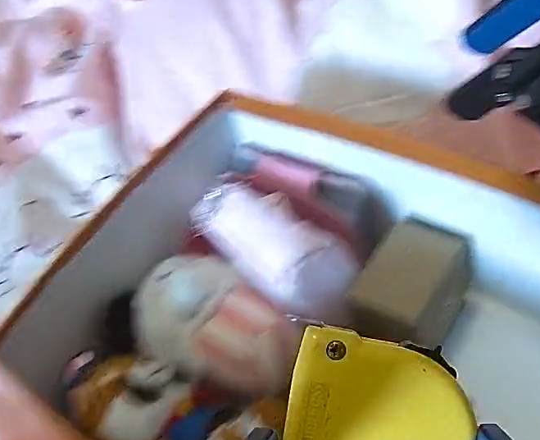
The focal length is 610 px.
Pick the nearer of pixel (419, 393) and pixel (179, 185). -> pixel (419, 393)
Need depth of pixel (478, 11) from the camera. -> 38.7 centimeters
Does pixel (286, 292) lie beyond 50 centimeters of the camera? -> nope
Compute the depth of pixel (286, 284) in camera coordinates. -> 30.4 centimeters
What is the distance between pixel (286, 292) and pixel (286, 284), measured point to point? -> 0.5 centimeters
